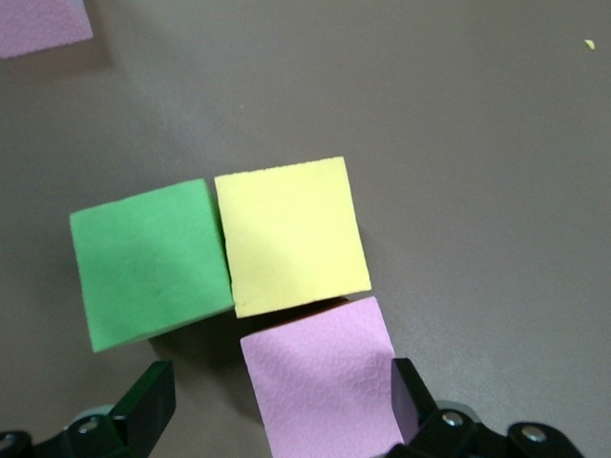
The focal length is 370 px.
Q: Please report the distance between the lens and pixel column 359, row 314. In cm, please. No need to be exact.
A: 16 cm
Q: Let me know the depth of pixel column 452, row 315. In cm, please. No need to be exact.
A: 22 cm
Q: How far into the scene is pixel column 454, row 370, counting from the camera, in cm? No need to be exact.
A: 21 cm
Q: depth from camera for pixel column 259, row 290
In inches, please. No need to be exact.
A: 6 in
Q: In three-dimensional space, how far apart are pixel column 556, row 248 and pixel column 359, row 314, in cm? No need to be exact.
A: 16 cm
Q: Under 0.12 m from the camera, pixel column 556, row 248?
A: no
